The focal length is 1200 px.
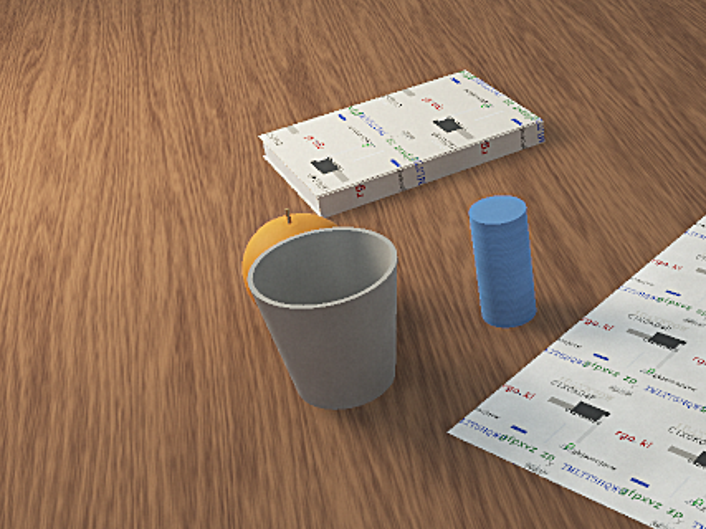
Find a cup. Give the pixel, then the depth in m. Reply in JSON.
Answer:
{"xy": [338, 334], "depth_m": 0.667}

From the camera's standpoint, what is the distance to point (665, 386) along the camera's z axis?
672mm

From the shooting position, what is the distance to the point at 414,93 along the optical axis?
103.2 centimetres

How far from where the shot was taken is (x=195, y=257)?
2.921ft

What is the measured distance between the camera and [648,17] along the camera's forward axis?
114.7 cm

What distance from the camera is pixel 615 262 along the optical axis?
792 mm

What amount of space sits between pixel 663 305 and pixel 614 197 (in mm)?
145

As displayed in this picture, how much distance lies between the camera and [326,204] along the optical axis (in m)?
0.904

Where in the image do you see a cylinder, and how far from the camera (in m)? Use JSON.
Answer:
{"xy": [503, 260], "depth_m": 0.722}

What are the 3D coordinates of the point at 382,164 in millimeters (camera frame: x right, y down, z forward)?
(23, -76, 927)

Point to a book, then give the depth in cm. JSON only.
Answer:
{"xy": [399, 142], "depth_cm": 95.4}

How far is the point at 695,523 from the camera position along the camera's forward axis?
22.77 inches

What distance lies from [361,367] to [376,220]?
22.5cm

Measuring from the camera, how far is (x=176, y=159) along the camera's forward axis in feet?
3.415

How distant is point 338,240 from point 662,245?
0.229 metres

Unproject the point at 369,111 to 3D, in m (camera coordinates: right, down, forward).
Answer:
(0.014, -0.128, 1.015)
